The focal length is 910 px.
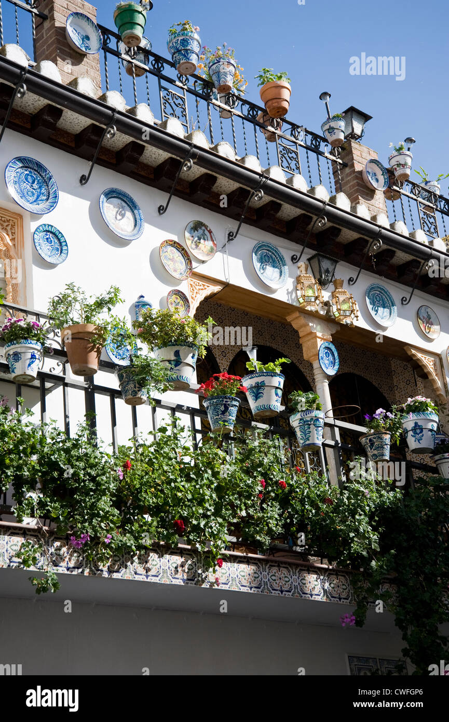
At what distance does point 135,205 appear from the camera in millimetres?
8438

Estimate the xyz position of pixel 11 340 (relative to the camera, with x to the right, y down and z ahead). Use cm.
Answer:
(-147, -14, 631)

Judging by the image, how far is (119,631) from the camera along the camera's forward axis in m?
6.45

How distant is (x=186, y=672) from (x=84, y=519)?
5.80 feet

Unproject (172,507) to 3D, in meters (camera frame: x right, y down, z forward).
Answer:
(-0.35, 0.99, 6.18)

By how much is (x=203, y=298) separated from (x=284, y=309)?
123 cm

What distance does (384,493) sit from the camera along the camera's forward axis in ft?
25.7

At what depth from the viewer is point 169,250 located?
856cm

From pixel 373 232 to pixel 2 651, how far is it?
6.25 metres

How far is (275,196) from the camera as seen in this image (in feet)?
30.4

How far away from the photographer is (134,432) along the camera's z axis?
6.77 metres

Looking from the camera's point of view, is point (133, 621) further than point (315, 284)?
No

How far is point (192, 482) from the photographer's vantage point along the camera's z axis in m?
6.39

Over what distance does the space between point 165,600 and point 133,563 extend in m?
0.74

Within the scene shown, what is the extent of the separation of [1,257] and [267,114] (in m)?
3.99

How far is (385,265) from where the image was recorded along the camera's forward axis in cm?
1081

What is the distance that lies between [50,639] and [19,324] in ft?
7.03

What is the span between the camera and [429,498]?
8.04 metres

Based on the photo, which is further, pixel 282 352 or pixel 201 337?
pixel 282 352

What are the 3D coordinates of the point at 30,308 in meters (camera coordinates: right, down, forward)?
(-1.54, -0.42, 7.27)

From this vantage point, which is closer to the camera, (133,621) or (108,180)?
(133,621)
